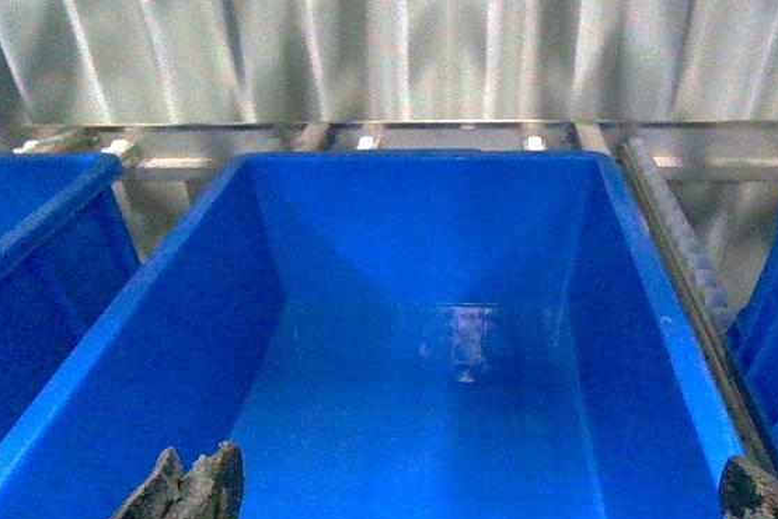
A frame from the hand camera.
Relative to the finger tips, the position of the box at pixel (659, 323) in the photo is higher.
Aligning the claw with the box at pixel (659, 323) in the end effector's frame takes 5 inches to the right and 4 inches down.
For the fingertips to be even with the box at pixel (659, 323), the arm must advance 9 inches.
